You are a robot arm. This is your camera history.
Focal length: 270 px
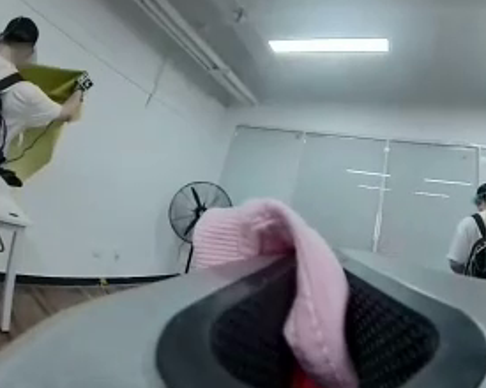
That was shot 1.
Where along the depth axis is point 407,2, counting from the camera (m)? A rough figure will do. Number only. 2.1
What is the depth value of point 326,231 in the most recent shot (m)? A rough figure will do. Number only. 3.2
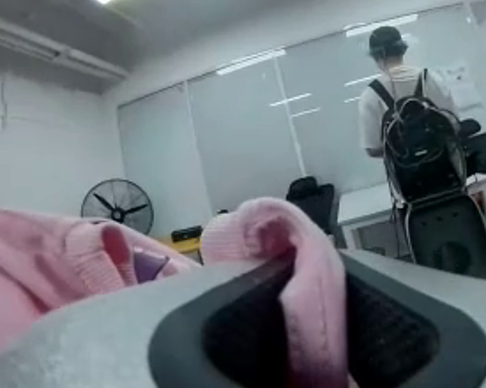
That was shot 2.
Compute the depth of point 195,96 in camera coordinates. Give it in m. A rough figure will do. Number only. 3.1
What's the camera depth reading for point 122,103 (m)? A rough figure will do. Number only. 3.5
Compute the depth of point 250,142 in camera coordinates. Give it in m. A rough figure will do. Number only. 2.9
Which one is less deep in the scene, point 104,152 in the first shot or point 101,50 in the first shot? point 101,50 in the first shot
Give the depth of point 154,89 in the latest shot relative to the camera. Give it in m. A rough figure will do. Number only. 3.3
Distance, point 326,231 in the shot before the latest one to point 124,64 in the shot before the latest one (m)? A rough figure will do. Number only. 3.0
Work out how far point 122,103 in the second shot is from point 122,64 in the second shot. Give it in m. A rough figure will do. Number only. 0.6
